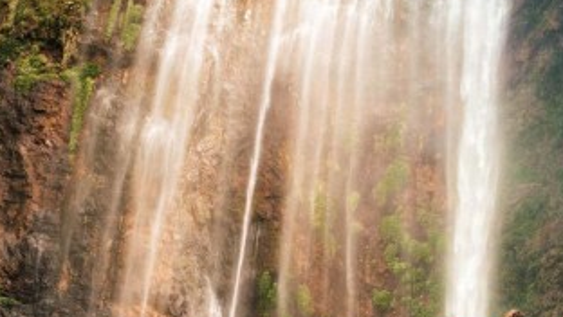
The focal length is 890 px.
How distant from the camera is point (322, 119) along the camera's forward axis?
14479 millimetres

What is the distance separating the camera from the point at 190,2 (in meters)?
14.8

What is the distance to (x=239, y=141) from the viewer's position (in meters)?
14.1

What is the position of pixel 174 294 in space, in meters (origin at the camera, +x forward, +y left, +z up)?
(12.92, 1.53, -1.96)

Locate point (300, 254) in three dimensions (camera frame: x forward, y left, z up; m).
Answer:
(13.63, -0.30, -1.48)

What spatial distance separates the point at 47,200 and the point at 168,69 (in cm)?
279

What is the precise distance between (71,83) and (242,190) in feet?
9.94

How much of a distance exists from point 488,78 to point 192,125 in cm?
481

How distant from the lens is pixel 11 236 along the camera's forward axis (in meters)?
12.9

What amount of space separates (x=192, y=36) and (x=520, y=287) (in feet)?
21.3

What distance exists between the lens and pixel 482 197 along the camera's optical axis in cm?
1383

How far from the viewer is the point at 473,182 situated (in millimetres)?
13925

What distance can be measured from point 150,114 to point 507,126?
5608mm

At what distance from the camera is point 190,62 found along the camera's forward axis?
566 inches

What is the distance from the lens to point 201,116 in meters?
14.1

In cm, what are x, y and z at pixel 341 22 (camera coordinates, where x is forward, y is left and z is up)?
(1513, -103, 228)

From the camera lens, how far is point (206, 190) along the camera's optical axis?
13.7 metres

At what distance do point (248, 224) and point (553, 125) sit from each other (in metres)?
5.03

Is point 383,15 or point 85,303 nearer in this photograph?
point 85,303
